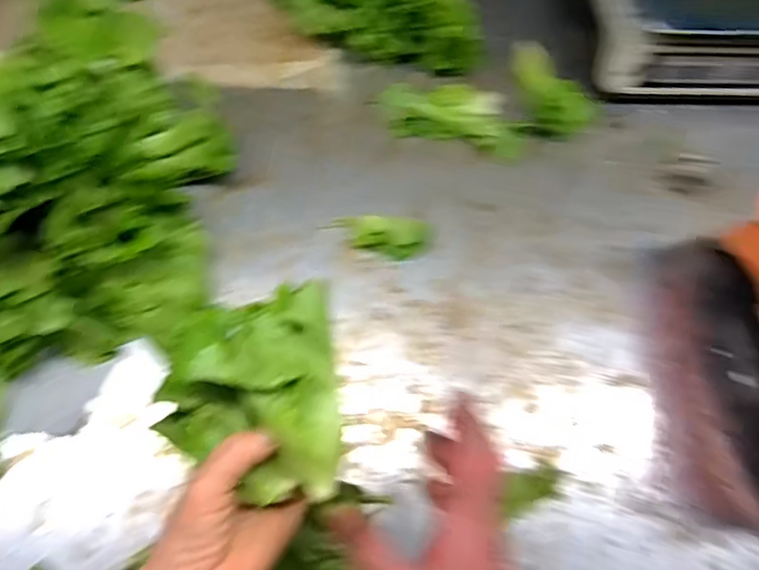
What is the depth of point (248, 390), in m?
0.341
